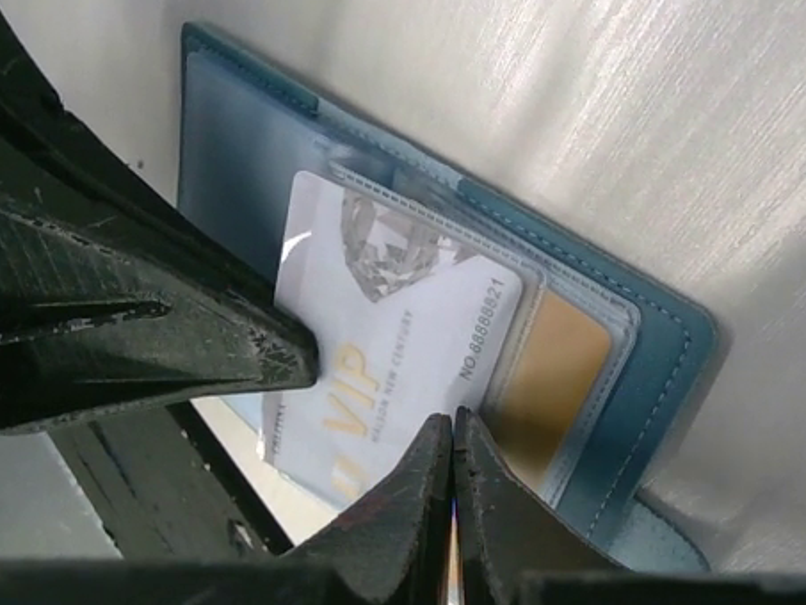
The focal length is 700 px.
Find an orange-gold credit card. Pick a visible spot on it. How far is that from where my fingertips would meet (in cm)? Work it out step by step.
Where the fingertips would meet: pixel (455, 428), depth ≈ 14.9 cm
Orange-gold credit card: pixel (566, 349), depth ≈ 13.2 cm
Forward = object depth - fingertip depth = 13.2 - 14.9 = -1.7 cm
Right of the fingertips ≈ 2.1 cm
Down from the fingertips ≈ -1.7 cm
Total distance = √(forward² + right² + down²) = √((-1.7)² + 2.1² + (-1.7)²) = 3.2 cm
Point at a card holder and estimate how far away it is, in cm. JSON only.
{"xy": [249, 118], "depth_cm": 16.9}
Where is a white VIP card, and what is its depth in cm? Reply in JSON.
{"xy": [408, 310], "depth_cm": 14.7}
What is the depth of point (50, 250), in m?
0.15
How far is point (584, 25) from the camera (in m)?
0.11
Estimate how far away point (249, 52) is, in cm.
17.0
